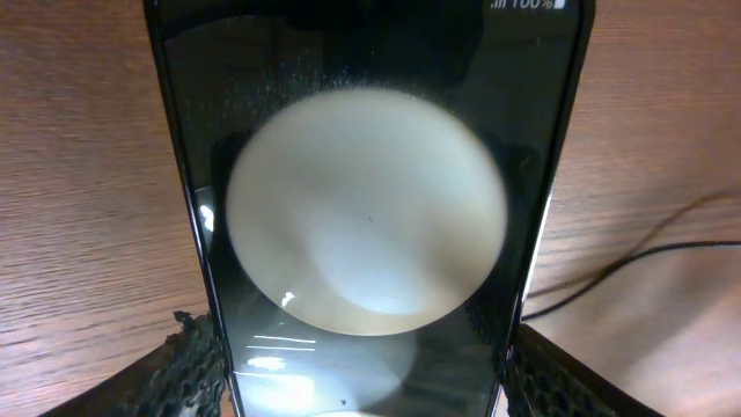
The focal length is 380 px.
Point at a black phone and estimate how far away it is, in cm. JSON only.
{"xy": [484, 57], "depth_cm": 6.5}
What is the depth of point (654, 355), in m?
0.343
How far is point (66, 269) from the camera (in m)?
0.163
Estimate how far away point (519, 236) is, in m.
0.077
